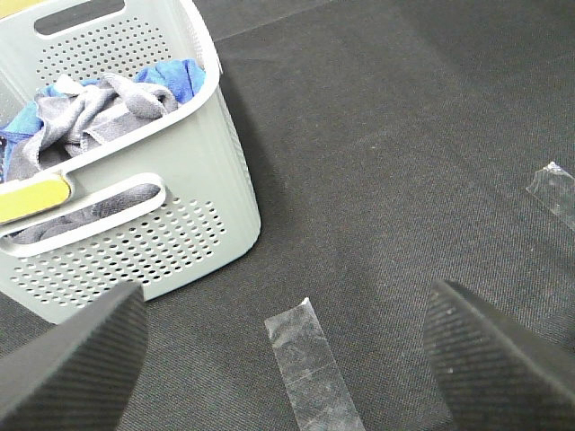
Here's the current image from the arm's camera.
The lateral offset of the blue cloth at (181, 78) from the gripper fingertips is 0.114 m to the left.
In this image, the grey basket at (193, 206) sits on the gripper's left.
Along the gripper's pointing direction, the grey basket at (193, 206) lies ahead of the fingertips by 0.232 m.
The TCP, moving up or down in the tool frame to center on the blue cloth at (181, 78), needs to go 0.017 m up.
